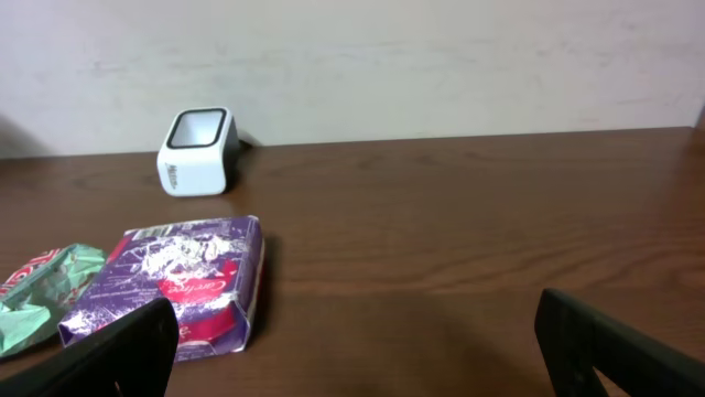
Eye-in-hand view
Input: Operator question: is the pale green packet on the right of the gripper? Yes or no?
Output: no
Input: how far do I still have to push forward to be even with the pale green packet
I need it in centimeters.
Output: Approx. 14.8 centimetres.
